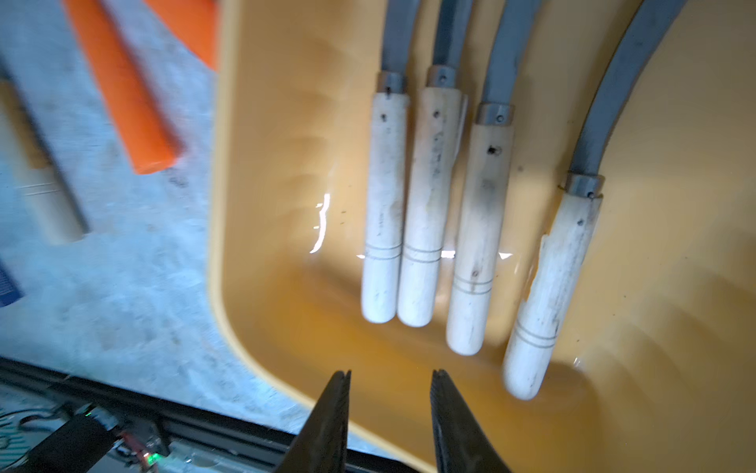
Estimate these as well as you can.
**how far sideways is the yellow tray @ 644,401 from the tool tip
Measure in meters.**
0.144 meters to the right

**Teleop check — nudging the hand 0.11 meters forward, would it still be short of the wooden handle @ 544,304?**
no

**Which side would I find the wooden handle @ 544,304 on relative to my fingers, left or right?**
right

**on the wrist cam picture how far up or down is the yellow tray @ 644,401 from where the fingers aim
Measure in meters.**
0.056 meters down

**How far ahead of the fingertips is the yellow tray @ 644,401, measured along the gripper's pointing direction? Measure in meters.**
0.032 meters

